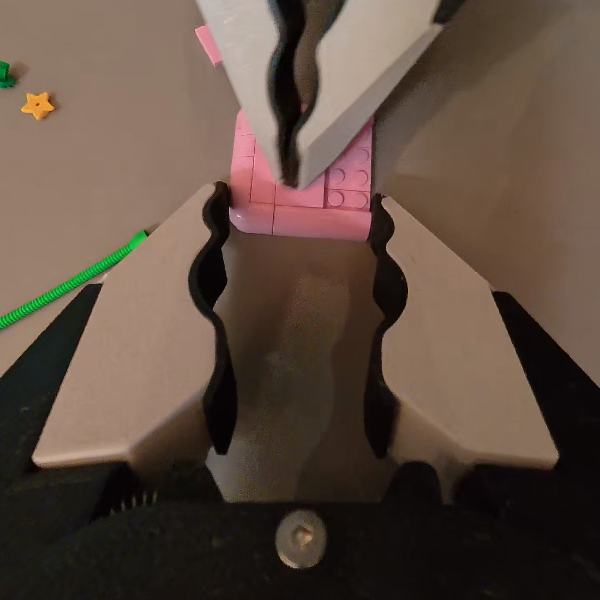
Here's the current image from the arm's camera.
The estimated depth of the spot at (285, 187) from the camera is 14 cm.
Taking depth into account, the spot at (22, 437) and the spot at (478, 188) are 15 cm apart.
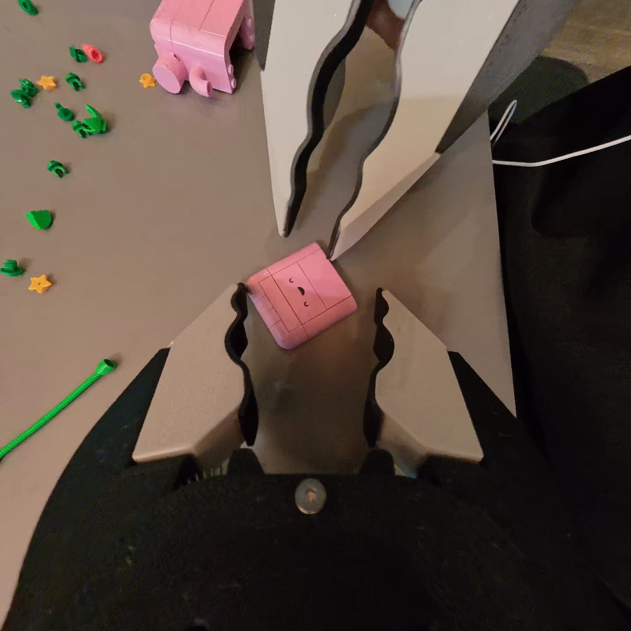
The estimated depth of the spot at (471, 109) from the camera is 9 cm.
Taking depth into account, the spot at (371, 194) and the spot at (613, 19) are 233 cm apart.
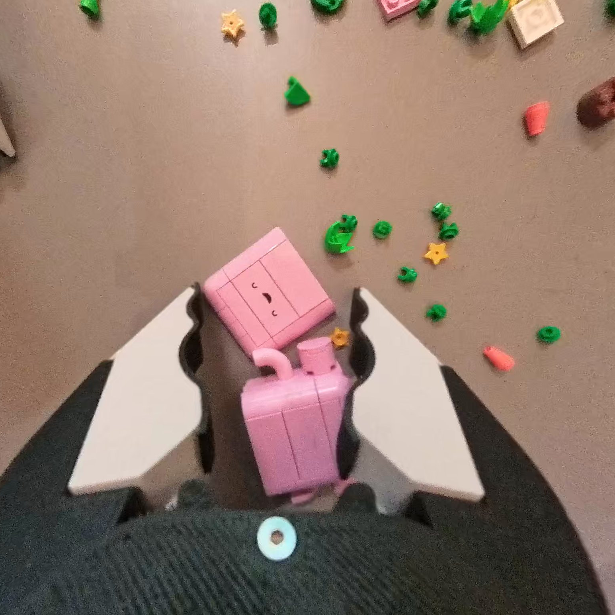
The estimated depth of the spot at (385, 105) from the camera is 15 cm.
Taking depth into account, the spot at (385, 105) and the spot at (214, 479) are 20 cm apart.
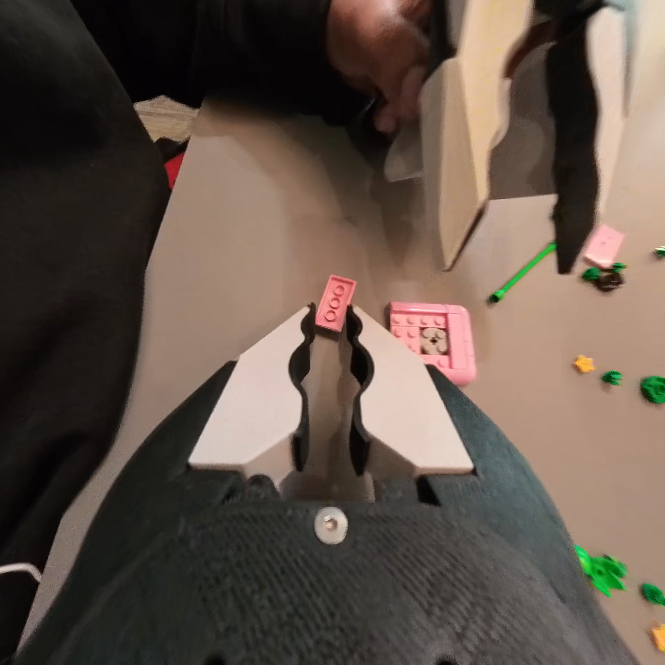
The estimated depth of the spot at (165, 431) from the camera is 7 cm.
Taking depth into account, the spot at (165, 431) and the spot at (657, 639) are 23 cm apart.
